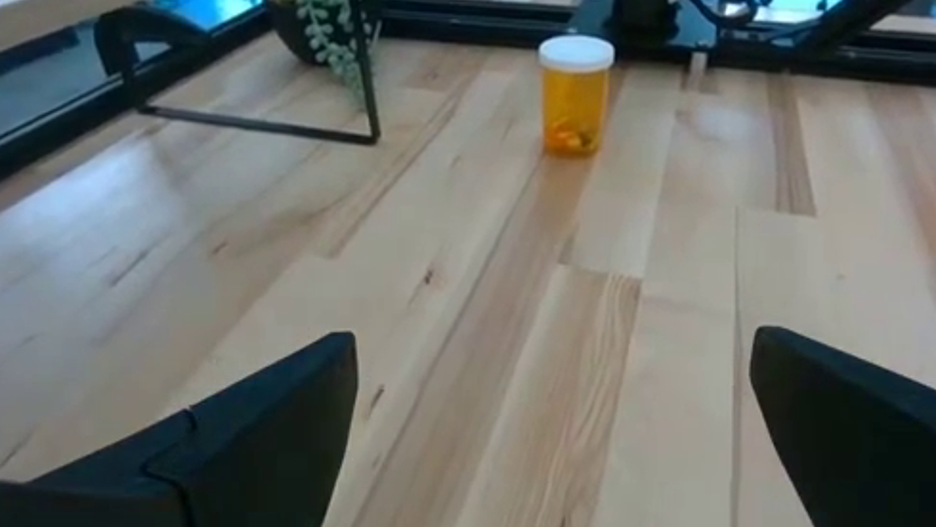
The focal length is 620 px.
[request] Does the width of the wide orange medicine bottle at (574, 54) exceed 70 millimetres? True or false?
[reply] False
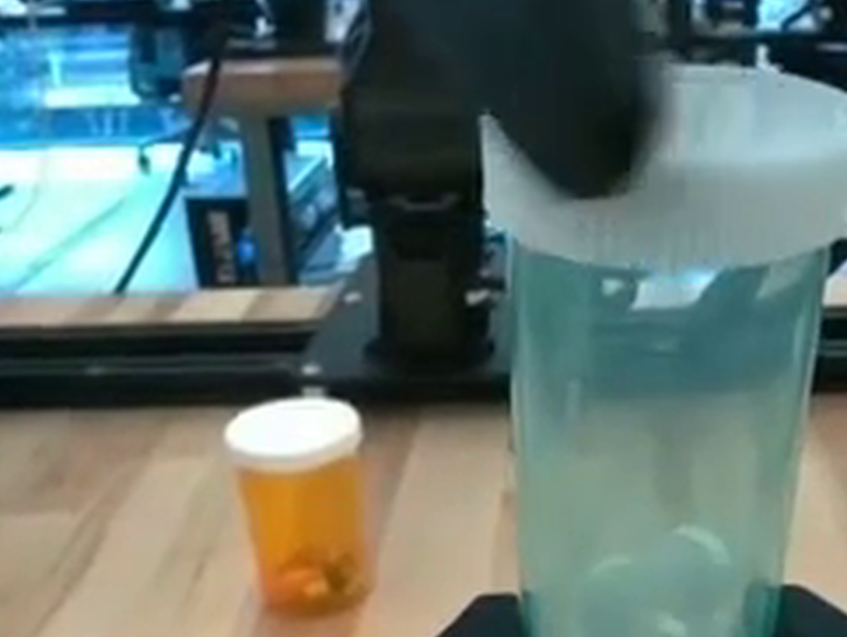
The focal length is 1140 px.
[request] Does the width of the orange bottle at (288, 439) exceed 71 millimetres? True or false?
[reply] False
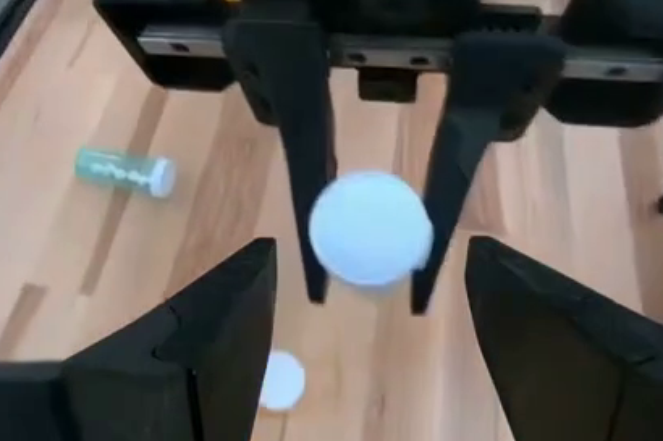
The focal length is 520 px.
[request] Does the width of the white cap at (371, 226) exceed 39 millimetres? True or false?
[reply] False
